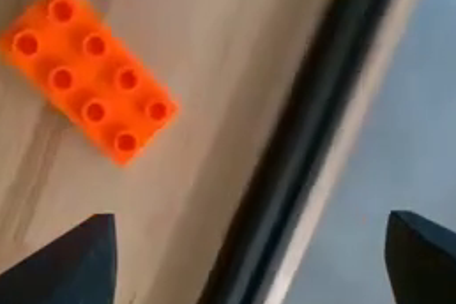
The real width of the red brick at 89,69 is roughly 33 mm.
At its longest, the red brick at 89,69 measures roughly 63 mm.
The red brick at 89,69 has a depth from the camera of 203 mm.
